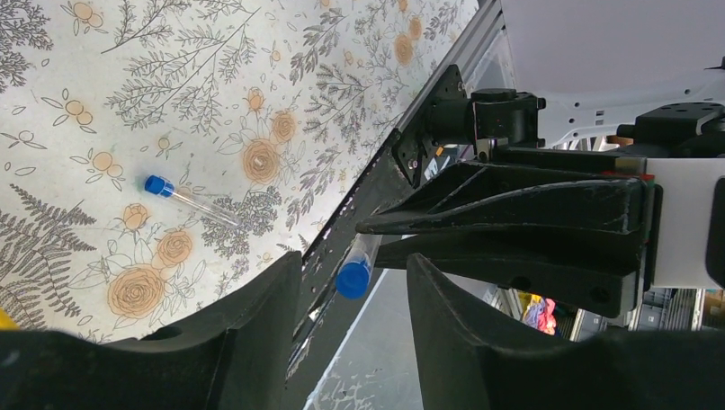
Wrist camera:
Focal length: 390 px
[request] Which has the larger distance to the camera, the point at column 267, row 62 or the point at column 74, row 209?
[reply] the point at column 267, row 62
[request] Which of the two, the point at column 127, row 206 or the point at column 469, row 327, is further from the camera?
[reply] the point at column 127, row 206
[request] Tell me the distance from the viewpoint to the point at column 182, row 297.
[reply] approx. 31.3 cm
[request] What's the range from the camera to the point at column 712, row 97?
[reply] approx. 40.9 cm
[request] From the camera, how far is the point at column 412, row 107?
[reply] approx. 53.0 cm
